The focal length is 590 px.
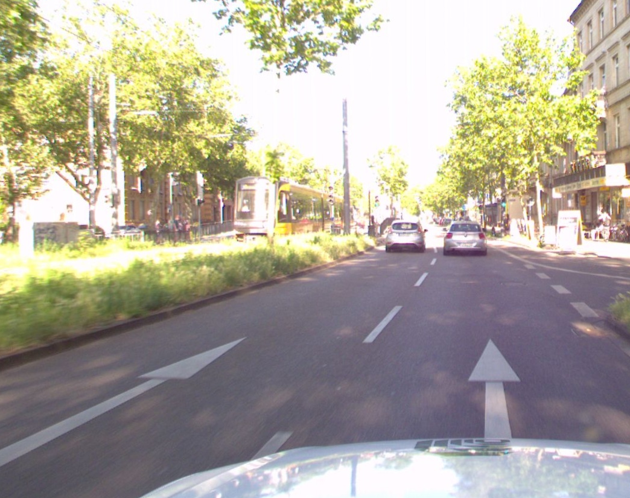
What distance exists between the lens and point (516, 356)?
20.4 ft

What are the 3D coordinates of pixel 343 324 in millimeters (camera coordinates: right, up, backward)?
(467, -1065, -8625)

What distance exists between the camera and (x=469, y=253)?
2472 cm

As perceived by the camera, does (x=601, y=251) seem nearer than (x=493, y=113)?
Yes

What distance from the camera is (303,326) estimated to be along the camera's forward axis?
340 inches

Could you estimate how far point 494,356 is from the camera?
250 inches

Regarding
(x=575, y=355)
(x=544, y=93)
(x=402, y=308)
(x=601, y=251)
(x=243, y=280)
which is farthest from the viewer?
(x=544, y=93)

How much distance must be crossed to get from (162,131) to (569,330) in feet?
187

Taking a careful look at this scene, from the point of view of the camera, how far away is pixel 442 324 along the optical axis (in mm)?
8326

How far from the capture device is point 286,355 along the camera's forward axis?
6.90 metres

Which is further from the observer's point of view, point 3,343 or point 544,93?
point 544,93

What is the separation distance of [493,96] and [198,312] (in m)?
27.3

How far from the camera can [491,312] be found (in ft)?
30.0

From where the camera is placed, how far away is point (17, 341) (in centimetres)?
707

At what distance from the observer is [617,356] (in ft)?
19.6

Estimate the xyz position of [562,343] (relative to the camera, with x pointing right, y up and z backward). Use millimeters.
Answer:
(2976, -1137, -6647)

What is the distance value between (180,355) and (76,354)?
3.92ft

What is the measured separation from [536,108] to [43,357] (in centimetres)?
2535

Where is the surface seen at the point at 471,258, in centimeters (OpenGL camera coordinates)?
(600, -39, -2162)

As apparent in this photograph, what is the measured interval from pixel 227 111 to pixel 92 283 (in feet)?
166

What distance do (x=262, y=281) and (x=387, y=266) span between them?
601cm

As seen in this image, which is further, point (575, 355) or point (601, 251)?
point (601, 251)

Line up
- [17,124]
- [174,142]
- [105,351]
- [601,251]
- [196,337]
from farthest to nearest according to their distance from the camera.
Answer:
[174,142] > [17,124] > [601,251] > [196,337] > [105,351]
